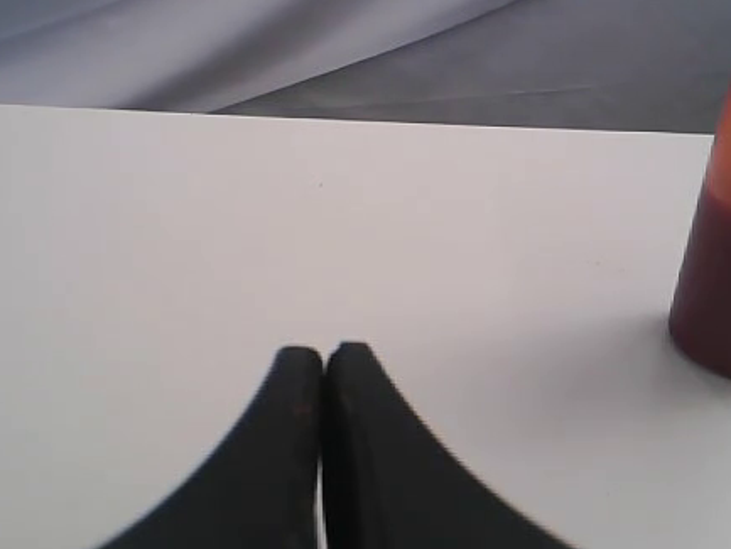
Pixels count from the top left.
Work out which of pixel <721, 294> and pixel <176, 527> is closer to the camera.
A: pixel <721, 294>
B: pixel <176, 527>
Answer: B
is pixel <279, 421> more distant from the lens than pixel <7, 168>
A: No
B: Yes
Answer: A
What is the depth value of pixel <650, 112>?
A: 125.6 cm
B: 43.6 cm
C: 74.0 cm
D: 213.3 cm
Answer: A
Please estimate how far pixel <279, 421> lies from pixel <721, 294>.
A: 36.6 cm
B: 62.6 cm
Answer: A
